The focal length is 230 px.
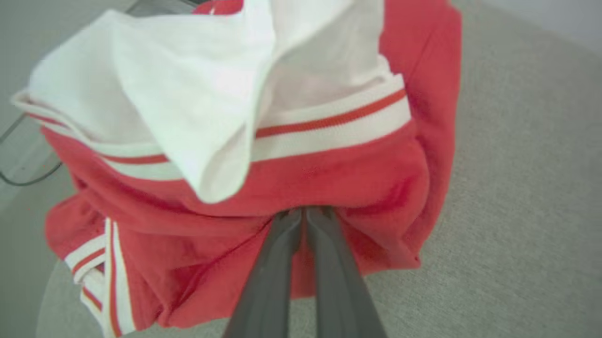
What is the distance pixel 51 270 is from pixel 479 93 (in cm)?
36.7

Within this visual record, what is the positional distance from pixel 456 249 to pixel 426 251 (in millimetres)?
20

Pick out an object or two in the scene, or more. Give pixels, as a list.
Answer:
- crumpled red fabric garment [338,183]

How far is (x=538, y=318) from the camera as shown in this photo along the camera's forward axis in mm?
135

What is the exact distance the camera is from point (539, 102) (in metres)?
0.183

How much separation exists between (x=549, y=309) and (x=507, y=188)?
0.265 feet

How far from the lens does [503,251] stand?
14.6cm

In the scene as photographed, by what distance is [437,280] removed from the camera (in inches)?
5.65

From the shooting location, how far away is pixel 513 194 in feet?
0.517

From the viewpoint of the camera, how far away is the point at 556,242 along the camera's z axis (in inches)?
5.78

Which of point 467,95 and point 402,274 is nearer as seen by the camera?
point 402,274

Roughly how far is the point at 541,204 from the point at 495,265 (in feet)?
0.194

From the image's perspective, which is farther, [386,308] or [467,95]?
[467,95]

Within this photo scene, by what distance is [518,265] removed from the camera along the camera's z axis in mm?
144

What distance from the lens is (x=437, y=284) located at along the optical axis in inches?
5.63

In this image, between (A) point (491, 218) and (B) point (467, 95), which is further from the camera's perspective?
(B) point (467, 95)

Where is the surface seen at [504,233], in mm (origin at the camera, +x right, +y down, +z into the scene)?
(138, 36, 150)

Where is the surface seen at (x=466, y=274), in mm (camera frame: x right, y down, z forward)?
(106, 61, 144)
